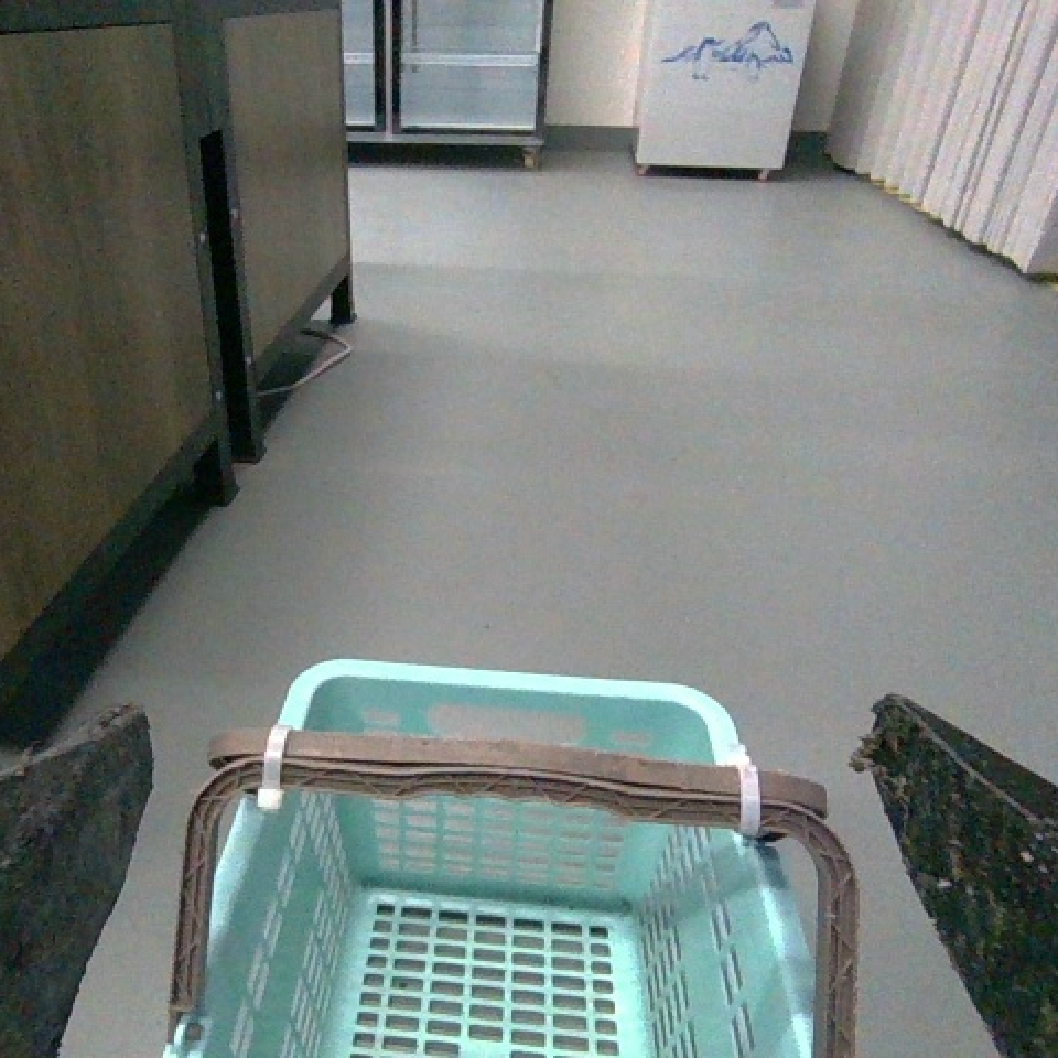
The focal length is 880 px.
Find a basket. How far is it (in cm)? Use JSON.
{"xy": [452, 891], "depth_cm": 65.0}
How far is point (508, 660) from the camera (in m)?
0.872
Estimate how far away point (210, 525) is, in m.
1.080
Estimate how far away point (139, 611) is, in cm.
93.4
